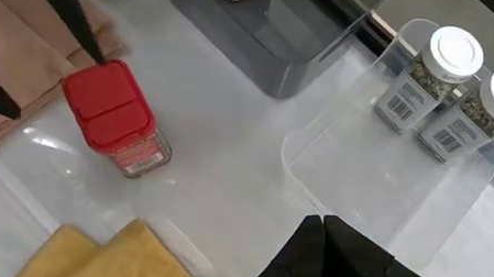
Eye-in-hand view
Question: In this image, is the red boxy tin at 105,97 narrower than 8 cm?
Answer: Yes.

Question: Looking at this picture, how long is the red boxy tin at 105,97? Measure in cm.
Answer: 9.3 cm.

